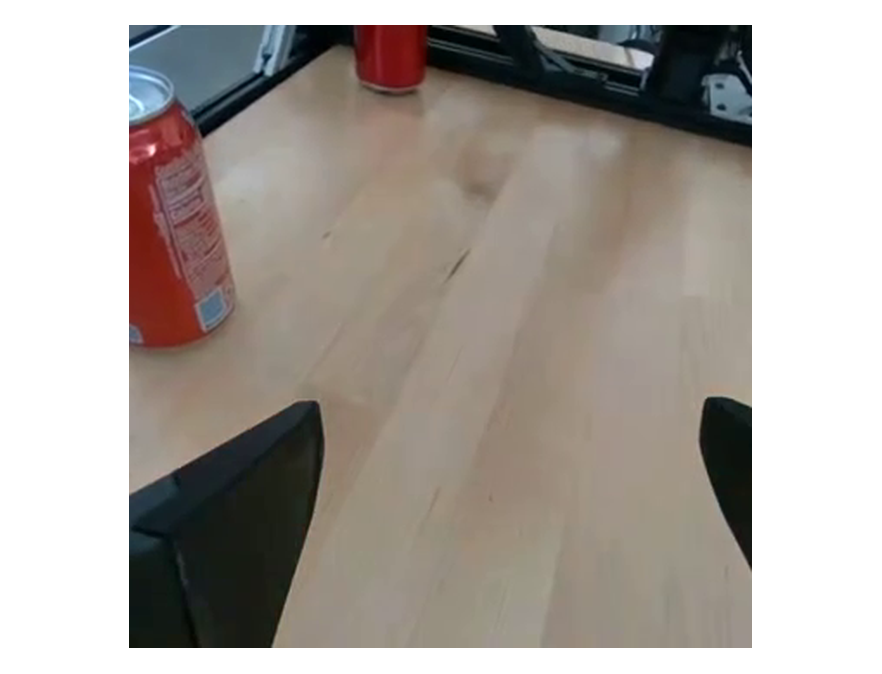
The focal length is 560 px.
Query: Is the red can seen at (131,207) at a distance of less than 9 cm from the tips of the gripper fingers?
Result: No.
